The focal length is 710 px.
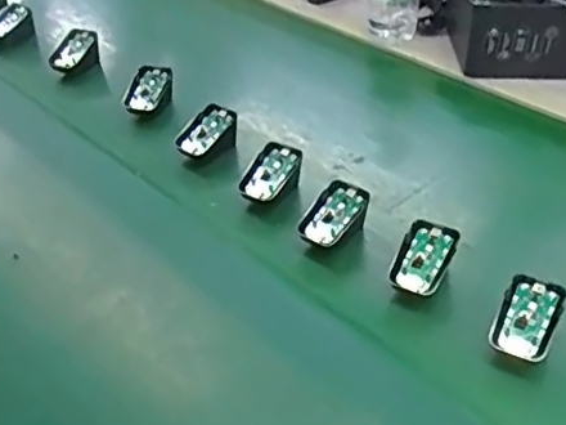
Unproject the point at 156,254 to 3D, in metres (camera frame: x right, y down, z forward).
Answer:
(-0.114, 0.038, 0.645)

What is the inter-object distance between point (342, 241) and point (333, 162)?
12.4cm

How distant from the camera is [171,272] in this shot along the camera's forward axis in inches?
24.67

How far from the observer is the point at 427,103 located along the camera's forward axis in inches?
40.74

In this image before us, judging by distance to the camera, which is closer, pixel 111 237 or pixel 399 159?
pixel 111 237

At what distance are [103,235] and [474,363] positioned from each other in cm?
36.0

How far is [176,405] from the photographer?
1.708ft

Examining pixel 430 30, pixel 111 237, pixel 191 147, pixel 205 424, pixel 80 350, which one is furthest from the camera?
pixel 430 30

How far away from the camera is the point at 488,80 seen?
896 mm

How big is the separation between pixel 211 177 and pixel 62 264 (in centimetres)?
18.3

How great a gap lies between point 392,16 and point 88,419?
678 mm

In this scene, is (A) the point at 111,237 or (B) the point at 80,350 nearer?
(B) the point at 80,350

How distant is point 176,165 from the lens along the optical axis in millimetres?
779

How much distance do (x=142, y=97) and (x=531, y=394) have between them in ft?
1.797

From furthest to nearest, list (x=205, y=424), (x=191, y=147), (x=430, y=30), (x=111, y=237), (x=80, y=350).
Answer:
1. (x=430, y=30)
2. (x=191, y=147)
3. (x=111, y=237)
4. (x=80, y=350)
5. (x=205, y=424)

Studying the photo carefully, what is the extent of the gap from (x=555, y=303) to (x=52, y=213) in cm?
46.7

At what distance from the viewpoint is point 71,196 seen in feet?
2.338

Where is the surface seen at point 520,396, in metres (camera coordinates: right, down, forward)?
(0.177, 0.136, 0.521)

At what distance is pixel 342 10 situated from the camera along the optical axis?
3.609ft

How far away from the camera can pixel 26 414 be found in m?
0.517

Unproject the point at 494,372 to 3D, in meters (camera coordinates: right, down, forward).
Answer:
(0.162, 0.123, 0.539)

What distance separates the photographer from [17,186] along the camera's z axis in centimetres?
75.6

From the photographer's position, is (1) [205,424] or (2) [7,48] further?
(2) [7,48]
